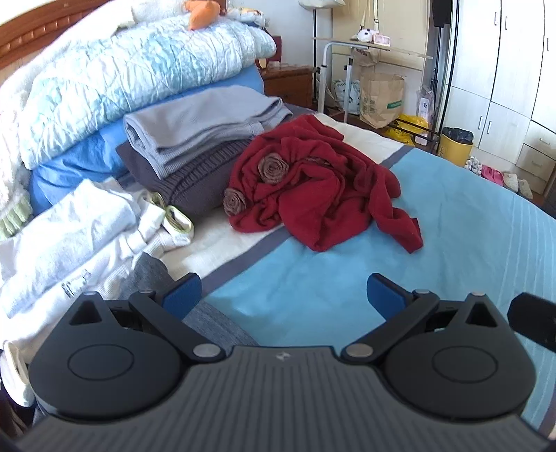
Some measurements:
Operator: What's the depth of the point at 467,45 in this frame? Tell me briefly.
Robot: Around 44.5 inches.
Operator: Measure the point at 241,55 to the point at 312,315, straight line. Tell me briefly.
Robot: Just about 23.6 inches.
Operator: how far is it the point at 97,226 to the point at 447,80
Tell me briefly.
Robot: Straight line: 75.5 inches.
Operator: Looking at this photo, what's the depth of the point at 148,155? Tell me briefly.
Robot: Roughly 14.1 inches.
Operator: How much distance separates the camera from the point at 241,55? Tell me briefly.
Robot: Approximately 22.0 inches.
Operator: Do you think the point at 79,149 or the point at 312,315 is closer to the camera? Tell me briefly.
Robot: The point at 312,315.
